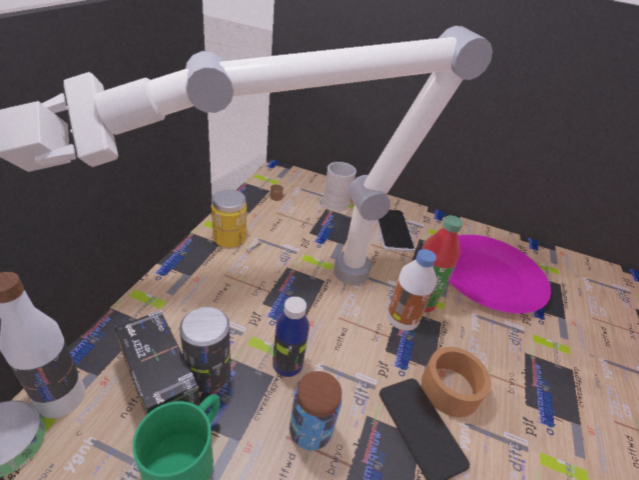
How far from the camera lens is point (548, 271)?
0.934 m

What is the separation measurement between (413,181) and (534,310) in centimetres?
42.3

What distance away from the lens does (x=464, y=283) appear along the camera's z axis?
2.810ft

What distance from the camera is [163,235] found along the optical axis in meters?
1.153

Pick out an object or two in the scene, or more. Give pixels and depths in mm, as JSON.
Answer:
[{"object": "box", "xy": [156, 363], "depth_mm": 553}, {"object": "phone", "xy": [395, 232], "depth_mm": 961}, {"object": "jar", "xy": [315, 410], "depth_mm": 499}, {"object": "plate", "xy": [499, 276], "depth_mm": 893}]

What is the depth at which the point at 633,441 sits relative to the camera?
636 millimetres

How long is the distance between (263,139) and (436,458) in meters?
2.456

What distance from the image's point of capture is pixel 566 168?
909 millimetres

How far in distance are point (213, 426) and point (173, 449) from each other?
57mm

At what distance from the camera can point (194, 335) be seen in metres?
0.539

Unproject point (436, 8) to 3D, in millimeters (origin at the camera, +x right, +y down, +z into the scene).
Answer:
(236, -465, 825)

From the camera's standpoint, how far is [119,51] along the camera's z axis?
804 mm

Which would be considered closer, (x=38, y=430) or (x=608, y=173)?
(x=38, y=430)

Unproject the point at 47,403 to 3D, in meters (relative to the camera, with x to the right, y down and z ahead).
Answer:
(-0.352, 0.211, 0.531)

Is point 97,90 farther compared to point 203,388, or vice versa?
point 203,388

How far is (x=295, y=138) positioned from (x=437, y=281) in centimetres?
58.1

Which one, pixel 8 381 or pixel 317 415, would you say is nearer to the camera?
pixel 317 415

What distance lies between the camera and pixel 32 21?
0.630 meters
